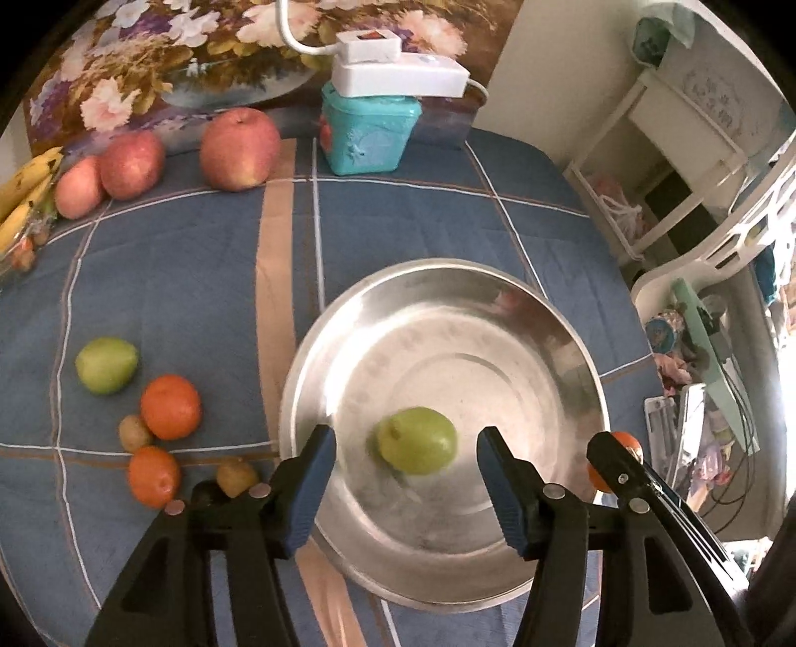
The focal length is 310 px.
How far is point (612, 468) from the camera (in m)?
0.116
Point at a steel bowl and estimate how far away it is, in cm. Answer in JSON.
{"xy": [562, 329], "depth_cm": 22.3}
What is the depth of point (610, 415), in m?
0.248
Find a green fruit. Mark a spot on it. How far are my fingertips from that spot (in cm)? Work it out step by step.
Where the fingertips would meet: pixel (402, 429), depth ≈ 13.1 cm
Green fruit: pixel (417, 439), depth ≈ 16.2 cm
Ahead = object depth - fingertip depth = 16.2 - 13.1 = 3.1 cm
Right of the fingertips ≈ 0.8 cm
Down from the fingertips ≈ 1.5 cm
Straight-line distance = sqrt(ahead^2 + right^2 + down^2) = sqrt(3.1^2 + 0.8^2 + 1.5^2) = 3.5 cm
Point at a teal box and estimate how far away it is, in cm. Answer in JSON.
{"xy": [366, 130], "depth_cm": 21.4}
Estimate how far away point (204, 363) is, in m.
0.169
